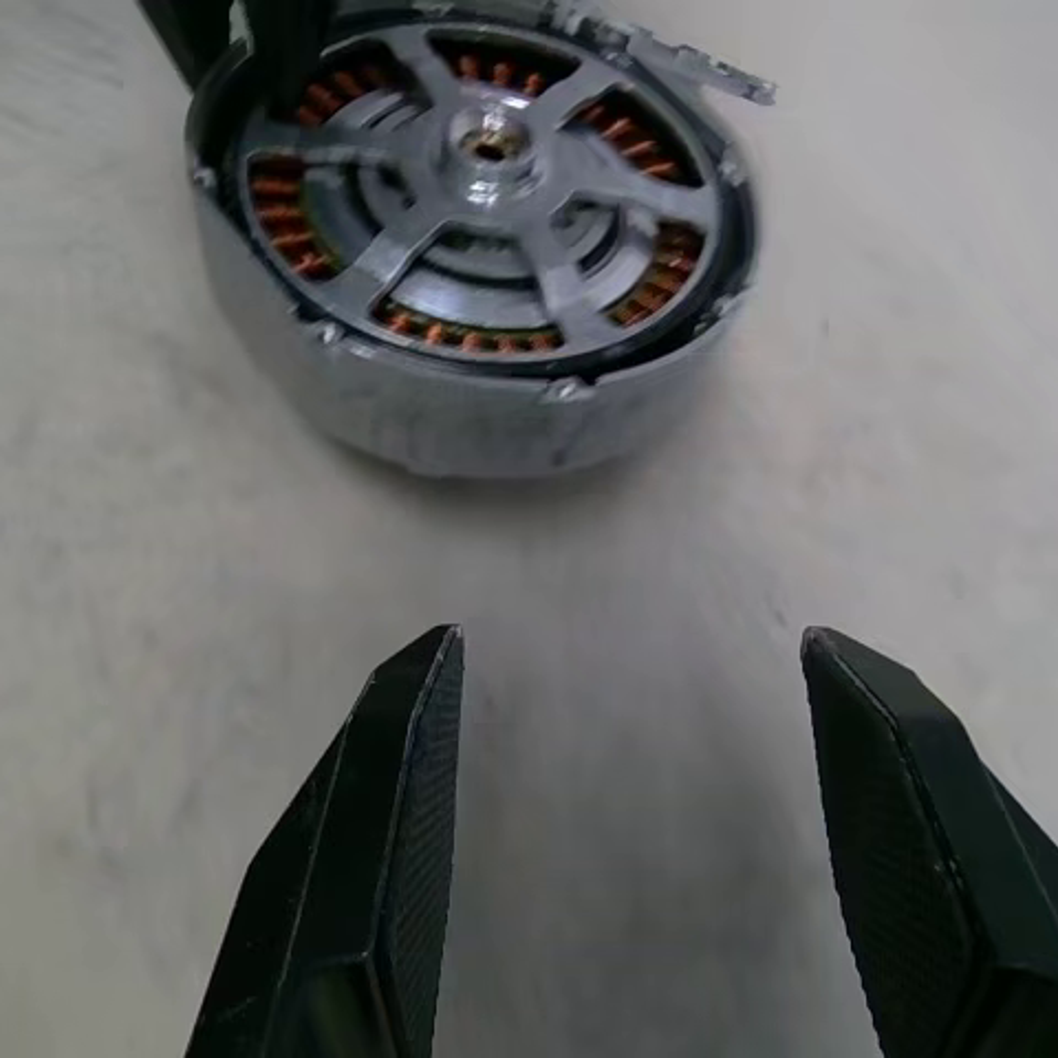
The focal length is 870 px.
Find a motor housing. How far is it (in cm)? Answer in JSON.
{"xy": [481, 430], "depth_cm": 13.7}
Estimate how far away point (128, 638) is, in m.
0.136
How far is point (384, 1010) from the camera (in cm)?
6.2
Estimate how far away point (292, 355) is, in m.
0.133
